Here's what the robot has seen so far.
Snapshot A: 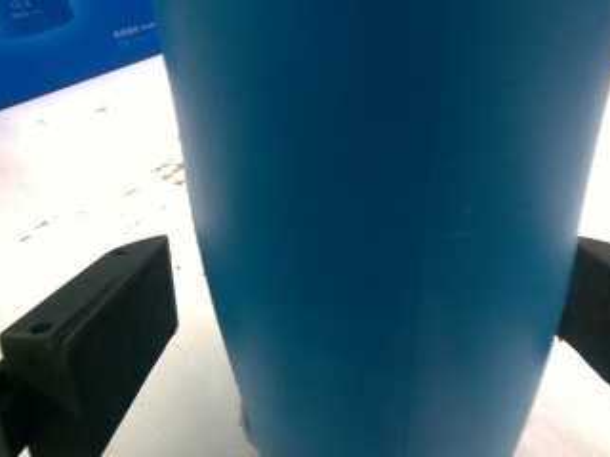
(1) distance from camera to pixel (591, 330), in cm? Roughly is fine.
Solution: 8 cm
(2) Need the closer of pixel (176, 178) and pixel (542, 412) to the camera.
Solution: pixel (542, 412)
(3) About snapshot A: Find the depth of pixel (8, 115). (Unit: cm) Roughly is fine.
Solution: 33 cm
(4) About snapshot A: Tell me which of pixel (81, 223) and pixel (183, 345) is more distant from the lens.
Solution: pixel (81, 223)
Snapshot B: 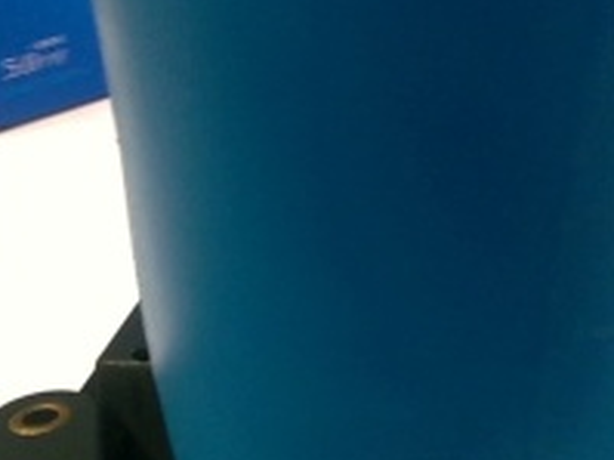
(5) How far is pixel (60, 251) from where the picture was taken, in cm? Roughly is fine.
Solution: 27 cm
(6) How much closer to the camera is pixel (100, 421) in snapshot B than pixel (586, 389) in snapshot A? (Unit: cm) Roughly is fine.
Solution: 4 cm
